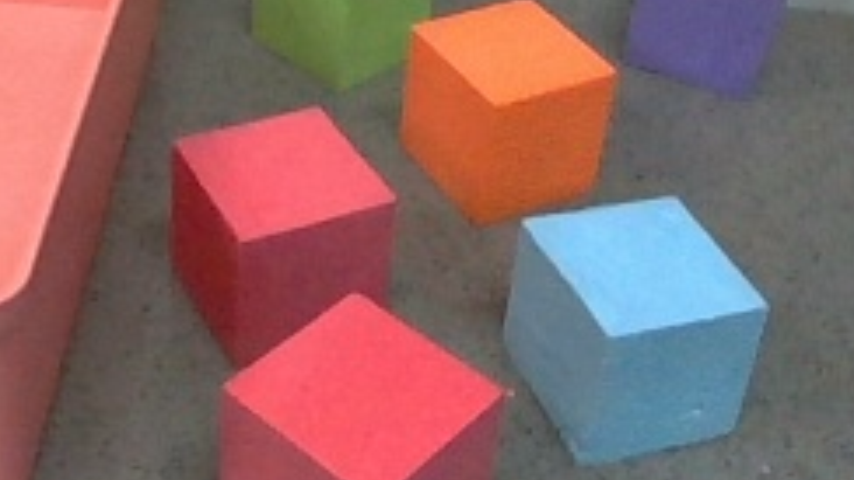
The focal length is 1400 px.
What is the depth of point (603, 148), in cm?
61.3
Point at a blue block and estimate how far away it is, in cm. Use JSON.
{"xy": [631, 324], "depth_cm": 43.1}
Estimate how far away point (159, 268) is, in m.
0.530
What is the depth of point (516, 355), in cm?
49.4
